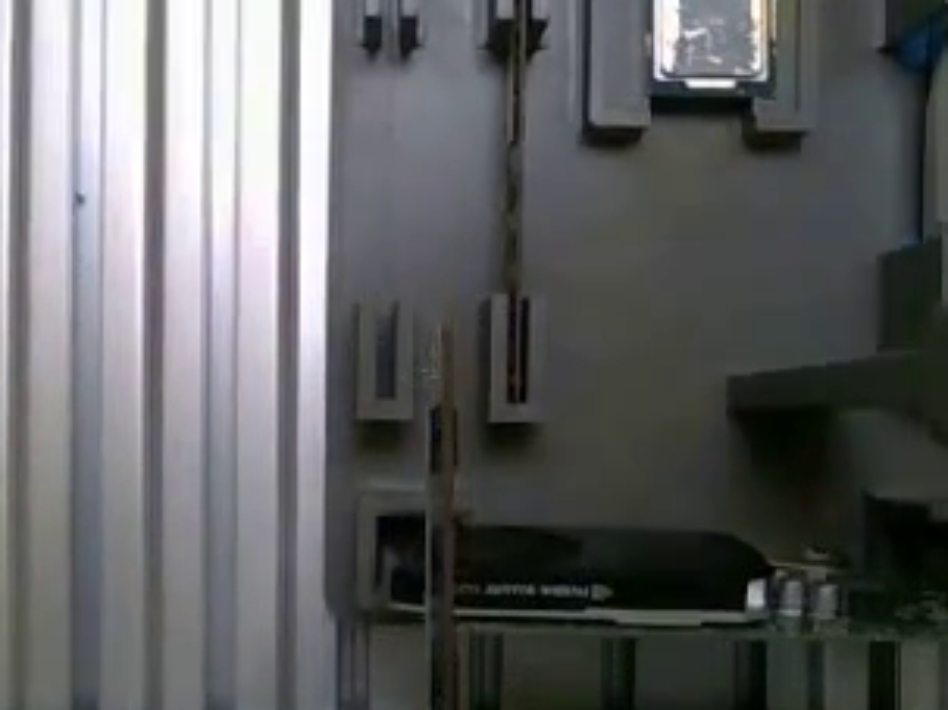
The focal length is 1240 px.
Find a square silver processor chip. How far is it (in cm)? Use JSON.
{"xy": [708, 10], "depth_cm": 34.3}
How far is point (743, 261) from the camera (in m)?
0.356
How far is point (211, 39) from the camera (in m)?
0.362
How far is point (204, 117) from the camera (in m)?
0.362
